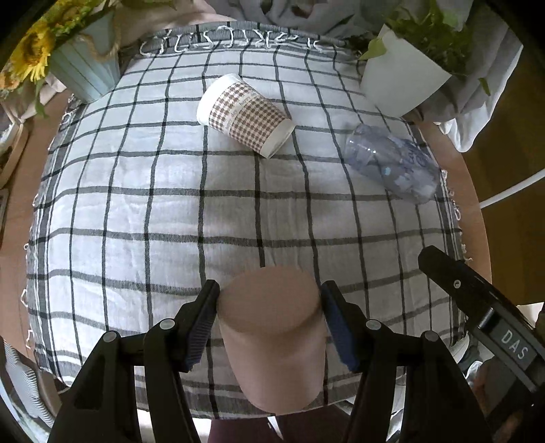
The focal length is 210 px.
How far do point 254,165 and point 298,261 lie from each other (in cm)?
11.5

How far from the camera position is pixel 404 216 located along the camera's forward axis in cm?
24.4

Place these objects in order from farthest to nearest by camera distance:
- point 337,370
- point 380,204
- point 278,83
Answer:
point 278,83 > point 380,204 > point 337,370

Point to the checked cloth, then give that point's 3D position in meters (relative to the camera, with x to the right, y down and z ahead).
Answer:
[170,211], at (-0.104, -0.020, 0.202)

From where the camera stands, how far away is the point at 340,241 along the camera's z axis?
22.1 cm

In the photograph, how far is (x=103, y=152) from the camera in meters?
0.204

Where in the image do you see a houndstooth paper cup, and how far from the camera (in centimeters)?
(244, 114), 18.3 centimeters

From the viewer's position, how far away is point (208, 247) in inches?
7.83

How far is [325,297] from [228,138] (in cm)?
21.1

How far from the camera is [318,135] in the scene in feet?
0.832

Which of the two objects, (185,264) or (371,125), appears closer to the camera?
(185,264)

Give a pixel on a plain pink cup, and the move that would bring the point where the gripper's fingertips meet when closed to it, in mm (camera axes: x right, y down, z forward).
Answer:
(273, 337), offset (2, 11, -49)

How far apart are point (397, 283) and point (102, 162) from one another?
1.347ft

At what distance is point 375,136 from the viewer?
0.194 meters

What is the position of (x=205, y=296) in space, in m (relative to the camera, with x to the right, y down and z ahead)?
(-0.031, 0.032, 0.094)

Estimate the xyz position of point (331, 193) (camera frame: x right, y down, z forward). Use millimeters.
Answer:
(72, -44, 234)

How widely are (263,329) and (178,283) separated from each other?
13.4cm

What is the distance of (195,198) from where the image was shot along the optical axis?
0.209 metres

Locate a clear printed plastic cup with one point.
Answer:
[392,164]

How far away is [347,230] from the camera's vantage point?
0.225 meters

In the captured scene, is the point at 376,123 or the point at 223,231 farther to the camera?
the point at 376,123

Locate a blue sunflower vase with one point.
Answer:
(85,68)

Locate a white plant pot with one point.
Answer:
(402, 82)
